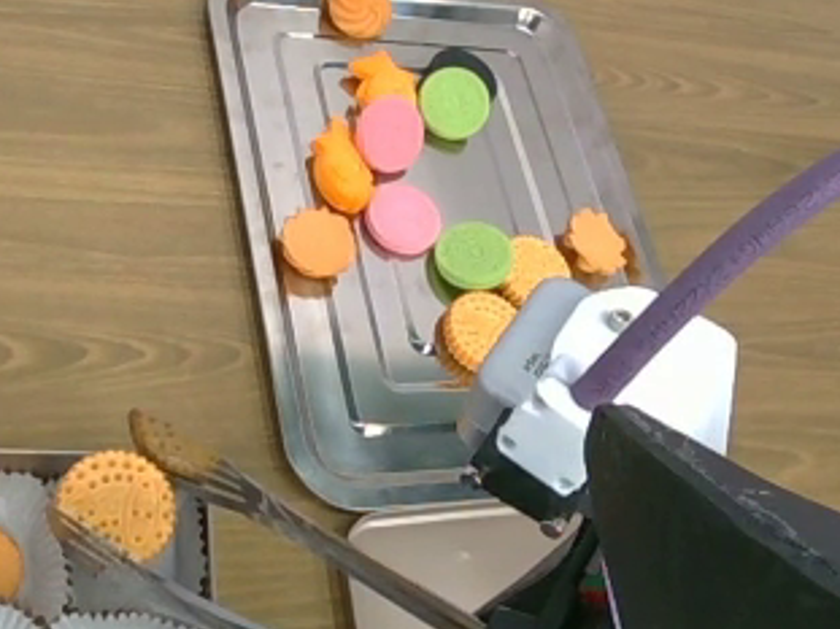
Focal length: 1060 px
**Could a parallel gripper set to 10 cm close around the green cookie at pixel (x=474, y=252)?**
yes

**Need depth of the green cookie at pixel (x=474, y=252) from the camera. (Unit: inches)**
It's 23.1 in away.

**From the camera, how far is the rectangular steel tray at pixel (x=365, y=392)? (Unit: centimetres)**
Roughly 53.6 cm.

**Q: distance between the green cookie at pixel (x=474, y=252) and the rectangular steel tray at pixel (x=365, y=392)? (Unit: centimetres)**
Estimated: 10.9 cm.

